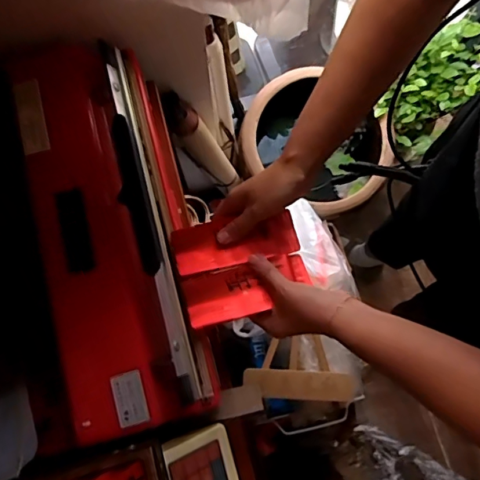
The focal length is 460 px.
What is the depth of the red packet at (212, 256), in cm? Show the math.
Edges: (173, 254), (294, 227)
Physical size ≈ 13.7 cm
Size in pixels = √((294 − 173)² + (254 − 227)²) = 124 px
Depth = focal length × physical size ÷ size in pixels = 460 × 13.7 ÷ 124 = 50.8 cm
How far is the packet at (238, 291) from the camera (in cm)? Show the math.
Edges: (186, 305), (308, 274)
Physical size ≈ 13.6 cm
Size in pixels = √((308 − 186)² + (305 − 274)²) = 126 px
Depth = focal length × physical size ÷ size in pixels = 460 × 13.6 ÷ 126 = 49.7 cm
